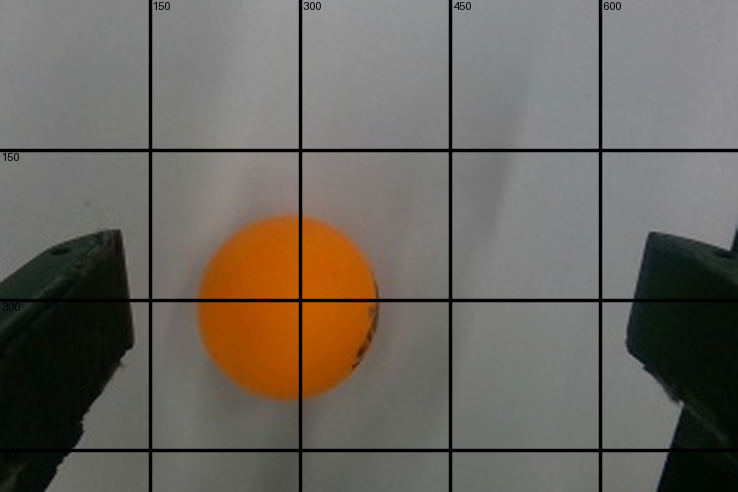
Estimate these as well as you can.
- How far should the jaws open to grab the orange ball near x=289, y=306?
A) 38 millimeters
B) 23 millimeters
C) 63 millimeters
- A
